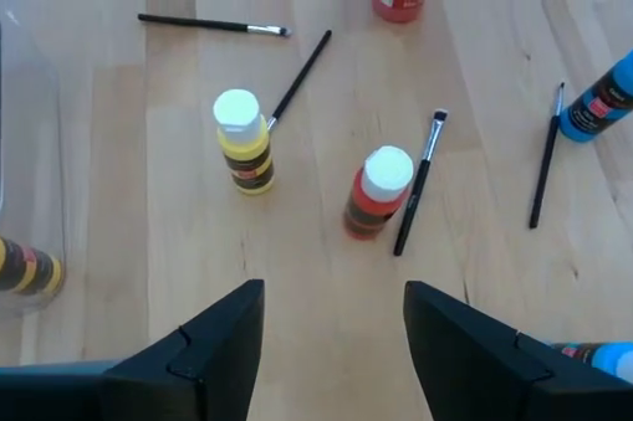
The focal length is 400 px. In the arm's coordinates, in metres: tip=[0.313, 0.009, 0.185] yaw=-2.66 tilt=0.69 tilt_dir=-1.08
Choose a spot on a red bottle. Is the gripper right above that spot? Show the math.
Red bottle: at (374, 193)
Going straight down, the gripper lands at: (313, 342)
Gap right in the image ≈ 0.033 m
Gap up in the image ≈ 0.076 m
Image right, in the arm's axes = (cos(yaw), sin(yaw)) = (cos(-2.66), sin(-2.66)) = (-0.886, -0.463)
Image up, in the arm's axes = (-sin(yaw), cos(yaw)) = (0.463, -0.886)
Move = gap right × image right + gap up × image up = 0.033 × (-0.886, -0.463) + 0.076 × (0.463, -0.886) = (0.006, -0.083) m
New position = tip + move = (0.313, 0.009) + (0.006, -0.083) = (0.319, -0.074) m
Length of the move = √(0.006² + (-0.083)²) = 0.083 m
Lined up (within 0.02 m)? 0.083 ≥ 0.02, so no
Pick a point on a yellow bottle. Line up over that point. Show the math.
Yellow bottle: at (245, 140)
Going straight down, the gripper lands at: (313, 342)
Gap right in the image ≈ -0.043 m
Gap up in the image ≈ 0.115 m
Image right, in the arm's axes = (cos(yaw), sin(yaw)) = (cos(-2.66), sin(-2.66)) = (-0.886, -0.463)
Image up, in the arm's axes = (-sin(yaw), cos(yaw)) = (0.463, -0.886)
Move = gap right × image right + gap up × image up = -0.043 × (-0.886, -0.463) + 0.115 × (0.463, -0.886) = (0.091, -0.082) m
New position = tip + move = (0.313, 0.009) + (0.091, -0.082) = (0.404, -0.073) m
Length of the move = √(0.091² + (-0.082)²) = 0.122 m
Lined up to begin with (within 0.02 m)? 0.122 ≥ 0.02, so no
